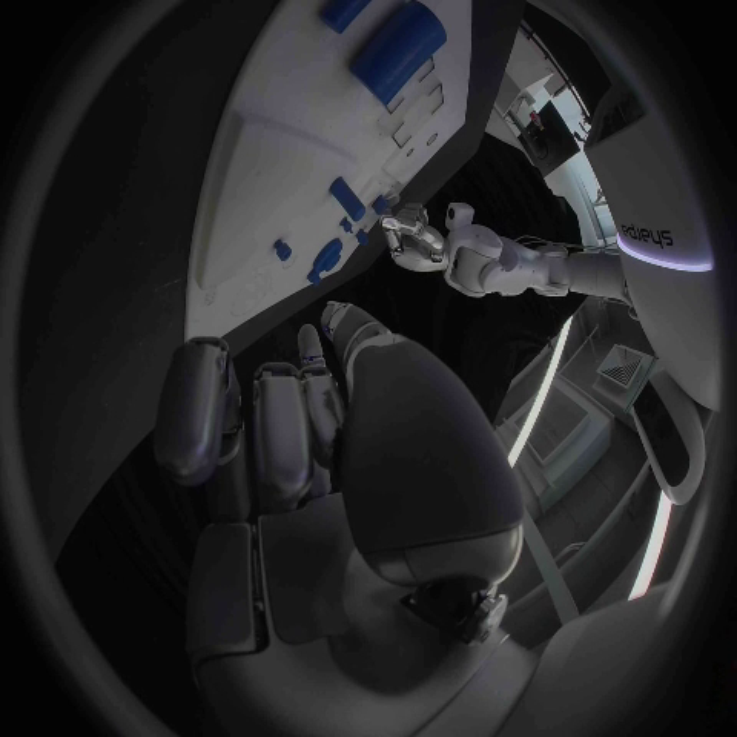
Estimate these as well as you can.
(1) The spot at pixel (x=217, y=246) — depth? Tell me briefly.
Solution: Close to 11.1 cm.
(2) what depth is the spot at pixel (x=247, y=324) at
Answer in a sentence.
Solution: The depth is 30.0 cm.
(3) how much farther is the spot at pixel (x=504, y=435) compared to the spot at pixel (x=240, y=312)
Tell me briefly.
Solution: Close to 174.1 cm.
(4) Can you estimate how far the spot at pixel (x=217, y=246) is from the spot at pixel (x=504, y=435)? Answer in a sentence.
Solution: I'd say 261.5 cm.
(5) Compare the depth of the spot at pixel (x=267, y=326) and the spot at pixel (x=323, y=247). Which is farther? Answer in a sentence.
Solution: The spot at pixel (x=267, y=326) is the farther one.
